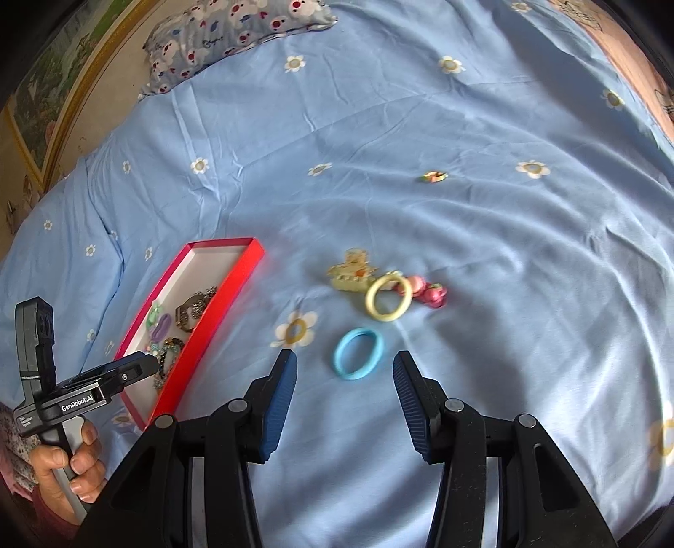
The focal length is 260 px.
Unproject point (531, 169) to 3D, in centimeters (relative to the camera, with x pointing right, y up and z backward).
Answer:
(22.7, 14.4, -22.6)

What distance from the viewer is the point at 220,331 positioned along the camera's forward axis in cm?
27.1

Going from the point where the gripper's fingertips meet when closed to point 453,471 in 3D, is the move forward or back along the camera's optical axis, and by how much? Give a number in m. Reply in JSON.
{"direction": "back", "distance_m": 0.081}

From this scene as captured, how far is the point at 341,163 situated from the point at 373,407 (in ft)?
1.227

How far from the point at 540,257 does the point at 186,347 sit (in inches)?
13.69

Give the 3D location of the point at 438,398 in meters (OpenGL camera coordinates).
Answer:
(0.033, -0.038, -0.080)

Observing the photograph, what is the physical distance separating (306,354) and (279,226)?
0.204m

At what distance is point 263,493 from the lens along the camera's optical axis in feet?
0.420

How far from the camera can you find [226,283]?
0.943 feet

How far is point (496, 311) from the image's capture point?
15.2 centimetres

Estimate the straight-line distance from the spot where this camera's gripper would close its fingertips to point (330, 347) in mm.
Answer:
71

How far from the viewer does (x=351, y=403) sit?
0.159 meters

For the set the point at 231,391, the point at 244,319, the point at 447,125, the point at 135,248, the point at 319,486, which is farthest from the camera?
the point at 135,248

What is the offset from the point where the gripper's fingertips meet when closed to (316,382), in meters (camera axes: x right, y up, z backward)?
(-0.021, -0.031, -0.052)

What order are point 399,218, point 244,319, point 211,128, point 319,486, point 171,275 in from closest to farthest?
point 319,486, point 399,218, point 244,319, point 171,275, point 211,128

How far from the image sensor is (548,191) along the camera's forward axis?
0.627ft

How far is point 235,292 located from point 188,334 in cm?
9.0

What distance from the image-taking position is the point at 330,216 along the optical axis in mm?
300

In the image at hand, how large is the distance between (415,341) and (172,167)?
2.234ft

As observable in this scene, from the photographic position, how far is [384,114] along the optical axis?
38.4 centimetres

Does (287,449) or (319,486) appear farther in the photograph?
(287,449)

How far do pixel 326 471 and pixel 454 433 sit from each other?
0.344ft

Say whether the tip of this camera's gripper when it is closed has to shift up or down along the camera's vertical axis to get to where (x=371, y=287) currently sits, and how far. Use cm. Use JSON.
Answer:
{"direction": "up", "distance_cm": 3.8}

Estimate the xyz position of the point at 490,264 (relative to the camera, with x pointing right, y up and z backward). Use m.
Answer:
(0.117, 0.020, -0.180)

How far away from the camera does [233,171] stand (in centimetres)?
50.6

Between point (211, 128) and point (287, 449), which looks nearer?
point (287, 449)

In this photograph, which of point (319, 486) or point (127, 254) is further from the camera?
point (127, 254)
